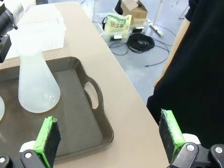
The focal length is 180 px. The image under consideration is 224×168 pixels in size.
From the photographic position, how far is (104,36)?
1.933 m

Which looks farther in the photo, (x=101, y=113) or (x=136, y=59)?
(x=136, y=59)

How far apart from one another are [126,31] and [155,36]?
56.9cm

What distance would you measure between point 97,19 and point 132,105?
183.0 cm

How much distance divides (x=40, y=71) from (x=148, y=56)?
1788 mm

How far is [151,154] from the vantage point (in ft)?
1.236

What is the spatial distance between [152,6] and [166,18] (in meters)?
0.684

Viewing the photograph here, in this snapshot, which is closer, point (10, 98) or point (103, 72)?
point (10, 98)

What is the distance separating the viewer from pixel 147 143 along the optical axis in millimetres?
395

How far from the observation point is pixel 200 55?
35.0 centimetres

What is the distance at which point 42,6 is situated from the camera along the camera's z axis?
2.041 ft

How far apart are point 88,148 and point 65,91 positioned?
0.541 ft

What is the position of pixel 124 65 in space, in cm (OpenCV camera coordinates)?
(13.2, -19.2, 185.9)

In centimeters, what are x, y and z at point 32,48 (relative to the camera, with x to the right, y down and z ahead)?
(-14.3, -6.2, 30.1)

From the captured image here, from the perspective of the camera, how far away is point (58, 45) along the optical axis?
568 mm

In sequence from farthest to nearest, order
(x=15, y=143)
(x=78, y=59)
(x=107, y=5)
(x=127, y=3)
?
(x=107, y=5) > (x=127, y=3) > (x=78, y=59) > (x=15, y=143)

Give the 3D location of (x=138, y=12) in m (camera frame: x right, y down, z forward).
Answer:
(0.328, -0.862, 2.063)

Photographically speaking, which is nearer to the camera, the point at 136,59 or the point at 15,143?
the point at 15,143

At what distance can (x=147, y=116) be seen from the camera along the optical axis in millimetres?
448

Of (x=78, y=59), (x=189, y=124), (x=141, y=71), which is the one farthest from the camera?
(x=141, y=71)

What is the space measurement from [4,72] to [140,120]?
38.5 cm

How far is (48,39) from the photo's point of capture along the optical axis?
1.732ft

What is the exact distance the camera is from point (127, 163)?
35.7cm
